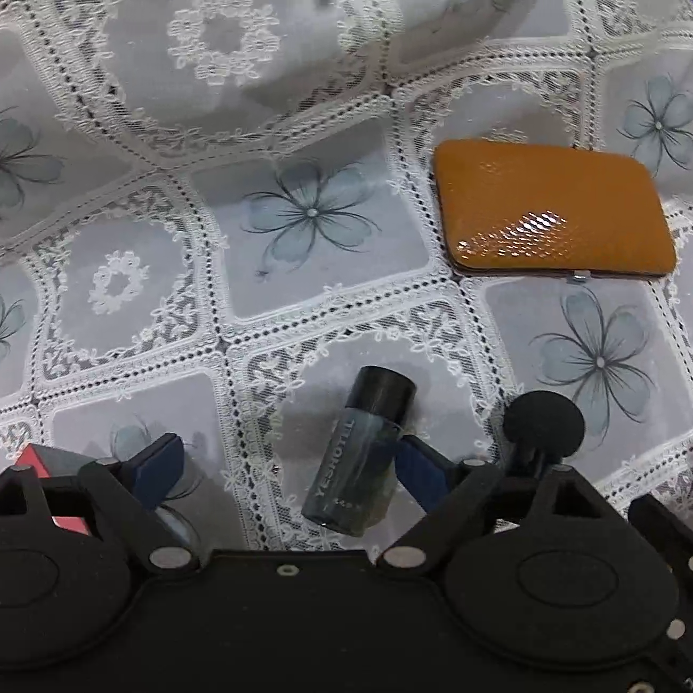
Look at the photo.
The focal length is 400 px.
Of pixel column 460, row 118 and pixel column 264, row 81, pixel column 264, row 81 is higher.
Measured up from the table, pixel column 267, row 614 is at 11.8 cm.
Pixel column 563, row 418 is 2.8 cm above the table.
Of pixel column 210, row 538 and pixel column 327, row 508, pixel column 210, row 538 is lower.
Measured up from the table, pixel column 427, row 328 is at 0.0 cm.
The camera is 17.2 cm above the table.
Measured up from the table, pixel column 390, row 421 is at 3.3 cm.
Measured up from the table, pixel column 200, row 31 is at 11.0 cm.
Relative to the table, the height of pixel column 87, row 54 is 12.2 cm.
